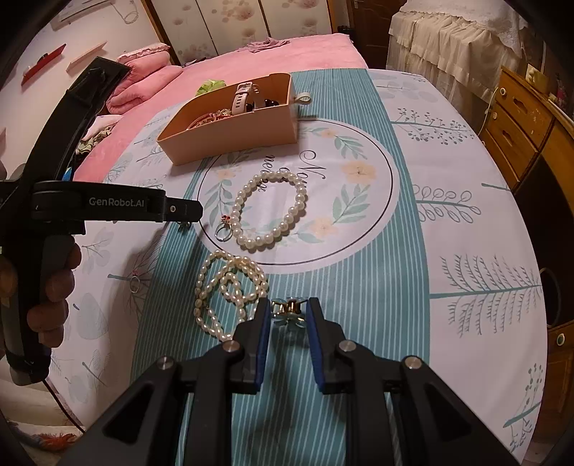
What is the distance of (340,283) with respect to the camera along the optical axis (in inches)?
5.67

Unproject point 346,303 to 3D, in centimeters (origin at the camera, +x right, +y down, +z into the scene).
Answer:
(3.8, 3.6, 13.7)

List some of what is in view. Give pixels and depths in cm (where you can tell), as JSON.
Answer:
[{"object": "red-stone ring", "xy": [224, 229]}, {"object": "small flower clip", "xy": [288, 312], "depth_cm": 12.5}, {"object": "pearl necklace", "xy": [229, 286]}, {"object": "pearl bracelet", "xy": [269, 212]}, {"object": "pink bed", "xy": [250, 61], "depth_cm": 92.6}, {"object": "peach box", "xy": [229, 139], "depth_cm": 22.3}]

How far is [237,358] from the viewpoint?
71 mm

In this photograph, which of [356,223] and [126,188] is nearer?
[126,188]

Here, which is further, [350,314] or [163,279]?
[163,279]

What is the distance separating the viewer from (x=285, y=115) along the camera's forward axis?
19.2cm

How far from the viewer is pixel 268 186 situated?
0.199m

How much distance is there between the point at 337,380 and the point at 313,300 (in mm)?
56

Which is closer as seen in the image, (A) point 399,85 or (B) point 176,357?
(B) point 176,357

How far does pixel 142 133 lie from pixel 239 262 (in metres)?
0.475

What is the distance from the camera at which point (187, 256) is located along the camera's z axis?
18.0cm

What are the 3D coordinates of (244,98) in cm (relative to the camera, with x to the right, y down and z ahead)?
(-5.0, -17.3, 20.8)

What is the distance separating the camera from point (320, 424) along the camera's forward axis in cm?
10.2

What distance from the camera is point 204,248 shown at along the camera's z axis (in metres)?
0.180

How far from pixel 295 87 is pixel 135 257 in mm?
358

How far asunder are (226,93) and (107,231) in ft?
0.896

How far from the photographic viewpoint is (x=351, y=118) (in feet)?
0.759
